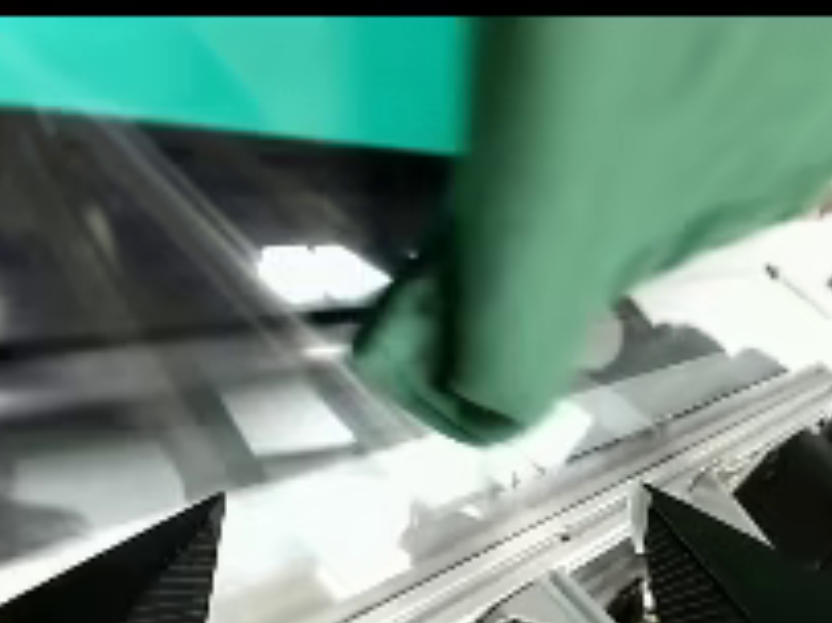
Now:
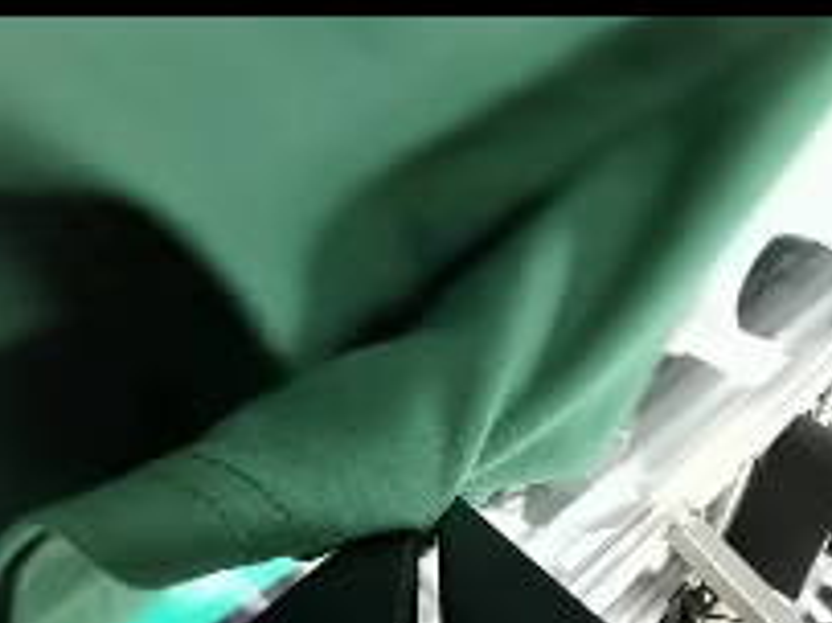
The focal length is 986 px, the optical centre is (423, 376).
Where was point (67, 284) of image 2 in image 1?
out of view
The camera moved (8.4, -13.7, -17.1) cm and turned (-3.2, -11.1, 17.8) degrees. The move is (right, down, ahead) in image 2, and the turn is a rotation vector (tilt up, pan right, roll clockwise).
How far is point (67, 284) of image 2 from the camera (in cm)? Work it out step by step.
Same point in image 1: out of view, so can't triangulate
Depth ≈ 23.4 cm
